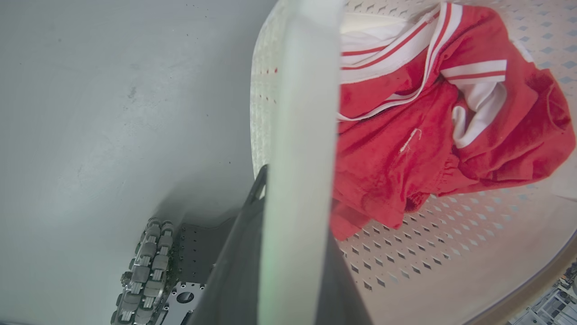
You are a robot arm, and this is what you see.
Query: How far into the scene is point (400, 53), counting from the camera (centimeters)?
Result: 19.8
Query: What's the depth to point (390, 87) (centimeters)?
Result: 19.7
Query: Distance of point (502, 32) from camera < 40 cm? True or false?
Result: True.
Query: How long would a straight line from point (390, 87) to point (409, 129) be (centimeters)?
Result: 4.3
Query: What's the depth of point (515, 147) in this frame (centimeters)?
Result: 18.7
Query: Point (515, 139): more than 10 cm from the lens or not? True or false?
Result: True.
